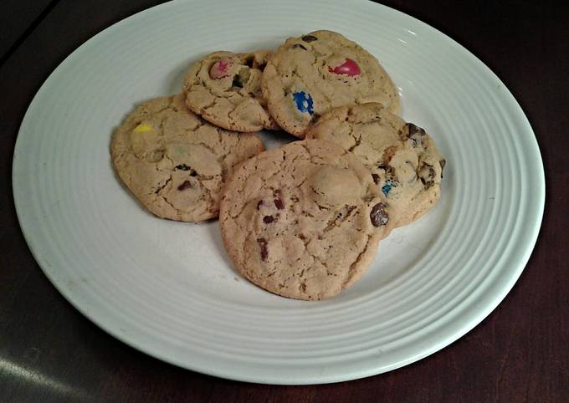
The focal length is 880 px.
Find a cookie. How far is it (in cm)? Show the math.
Position in the image: (303, 220)
Edges: (221, 223), (392, 213)
Apparent size = sqrt((392 - 221)^2 + (223 - 213)^2) = 171 px
True size ≈ 7.2 cm
Distance = focal length * true size / apparent size = 880 * 7.2 / 171 = 37.1 cm
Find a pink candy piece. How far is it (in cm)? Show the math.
Position in the image: (346, 68)
Edges: (328, 68), (359, 68)
Apparent size = 359 - 328 = 31 px
True size ≈ 1.5 cm
Distance = focal length * true size / apparent size = 880 * 1.5 / 31 = 42.6 cm
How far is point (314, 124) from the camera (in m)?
0.40
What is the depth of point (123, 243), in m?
0.38
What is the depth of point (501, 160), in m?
0.41
